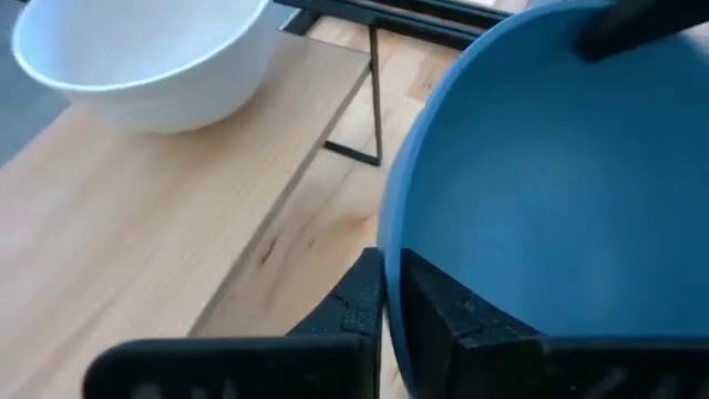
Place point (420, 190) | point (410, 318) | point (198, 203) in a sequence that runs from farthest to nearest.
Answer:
point (198, 203)
point (420, 190)
point (410, 318)

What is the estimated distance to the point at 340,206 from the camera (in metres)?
0.39

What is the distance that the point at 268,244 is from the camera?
0.38 m

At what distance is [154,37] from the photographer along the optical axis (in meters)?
0.26

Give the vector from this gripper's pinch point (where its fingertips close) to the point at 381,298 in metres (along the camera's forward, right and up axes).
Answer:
(-0.034, -0.005, -0.001)

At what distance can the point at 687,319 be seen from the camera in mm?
137

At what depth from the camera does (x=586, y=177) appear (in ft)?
0.48

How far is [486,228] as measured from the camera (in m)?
0.14

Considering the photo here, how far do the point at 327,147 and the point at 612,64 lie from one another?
0.33m

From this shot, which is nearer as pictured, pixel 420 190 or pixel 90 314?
pixel 420 190

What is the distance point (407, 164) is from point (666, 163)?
0.12 meters

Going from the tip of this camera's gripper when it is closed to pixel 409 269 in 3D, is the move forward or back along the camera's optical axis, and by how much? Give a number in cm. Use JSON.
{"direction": "back", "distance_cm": 2.0}

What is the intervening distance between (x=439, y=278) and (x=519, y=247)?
77mm

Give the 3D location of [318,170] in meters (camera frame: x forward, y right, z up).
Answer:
(0.420, -0.046, 0.039)

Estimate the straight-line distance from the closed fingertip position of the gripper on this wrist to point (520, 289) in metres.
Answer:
0.07

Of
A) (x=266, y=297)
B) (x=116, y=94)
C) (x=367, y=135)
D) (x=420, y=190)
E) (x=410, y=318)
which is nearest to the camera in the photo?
(x=410, y=318)

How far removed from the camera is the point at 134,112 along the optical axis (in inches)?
7.71

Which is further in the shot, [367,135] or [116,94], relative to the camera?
[367,135]

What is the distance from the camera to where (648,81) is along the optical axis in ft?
0.44

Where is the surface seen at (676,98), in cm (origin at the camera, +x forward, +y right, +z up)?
(13.4, 12.1, 4.0)

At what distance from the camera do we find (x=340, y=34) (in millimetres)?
528

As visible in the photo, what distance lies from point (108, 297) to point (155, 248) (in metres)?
0.04

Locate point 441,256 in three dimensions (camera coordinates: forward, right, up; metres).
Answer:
(0.131, 0.031, -0.019)

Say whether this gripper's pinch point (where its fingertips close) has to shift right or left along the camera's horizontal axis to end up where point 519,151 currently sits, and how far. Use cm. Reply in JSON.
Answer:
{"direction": "right", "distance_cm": 5.3}

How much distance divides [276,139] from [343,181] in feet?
0.55

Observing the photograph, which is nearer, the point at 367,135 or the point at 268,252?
the point at 268,252

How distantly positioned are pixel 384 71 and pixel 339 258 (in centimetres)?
27.2
